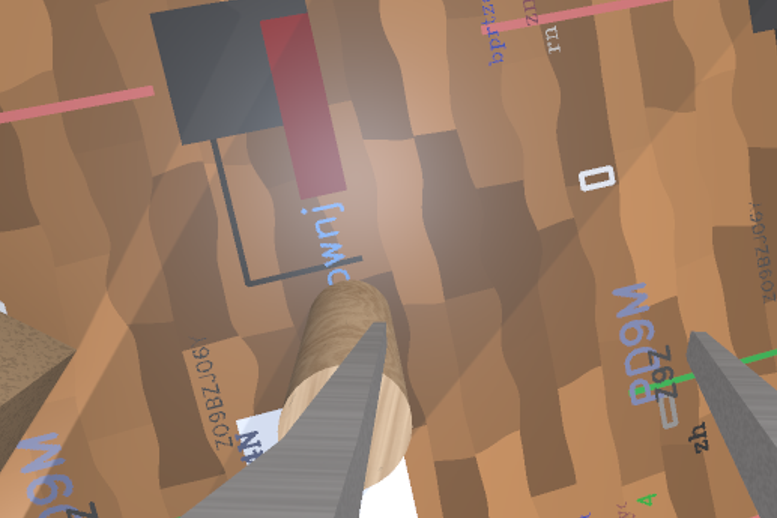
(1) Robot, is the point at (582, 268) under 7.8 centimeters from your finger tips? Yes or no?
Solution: No.
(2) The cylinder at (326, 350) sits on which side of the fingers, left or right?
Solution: Left.
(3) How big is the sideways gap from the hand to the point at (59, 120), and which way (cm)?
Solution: Left 14.9 centimeters.
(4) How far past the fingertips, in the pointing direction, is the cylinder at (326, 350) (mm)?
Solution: 17 millimeters.
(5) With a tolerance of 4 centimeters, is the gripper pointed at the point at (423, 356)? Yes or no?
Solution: No.
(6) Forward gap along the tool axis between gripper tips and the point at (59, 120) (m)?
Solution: 0.087 meters.
